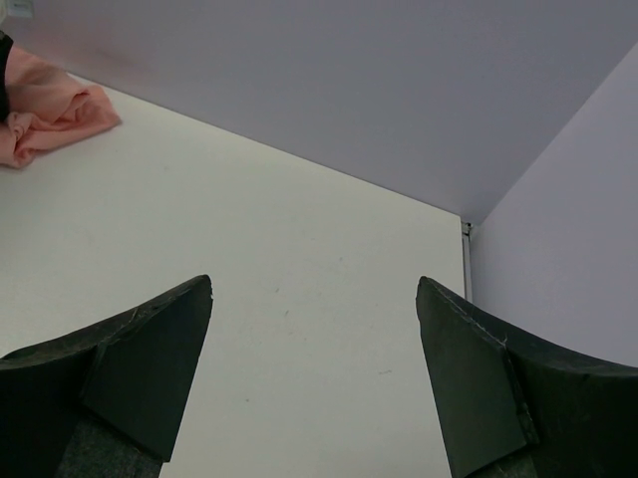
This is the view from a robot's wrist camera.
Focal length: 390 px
Input: So how far away from us is the surface at (38,300) in this picture?
[A] 93.6 centimeters
[B] 197.6 centimeters
[C] 44.3 centimeters
Output: C
Input: Give me the depth of the pink shirt at pixel (45,106).
[A] 27.8 centimeters
[B] 57.6 centimeters
[C] 13.4 centimeters
[D] 119.4 centimeters
Output: B
Input: Work out how far the surface at (601,311) is from the camera's viewpoint.
[A] 29.2 centimeters
[B] 20.6 centimeters
[C] 58.6 centimeters
[D] 41.4 centimeters
Output: D
Input: is the surface at (454,198) behind the surface at (455,67) depth-wise
[A] Yes
[B] No
Output: A
Input: If I'm looking through this camera, how far away is the surface at (33,300)?
[A] 21.6 centimeters
[B] 10.5 centimeters
[C] 44.2 centimeters
[D] 5.1 centimeters
Output: C
Input: Which is closest to the camera between the surface at (104,64) and the surface at (67,323)?
[A] the surface at (104,64)
[B] the surface at (67,323)
Output: B
Input: How far are the surface at (104,64) and the pink shirt at pixel (45,106) from each other?
[A] 9.7 centimeters
[B] 14.5 centimeters
[C] 6.5 centimeters
Output: B
Input: Using depth, how far is the surface at (454,198) from the surface at (38,300)?
[A] 31.3 centimeters
[B] 65.0 centimeters
[C] 280.5 centimeters
[D] 135.1 centimeters
Output: B
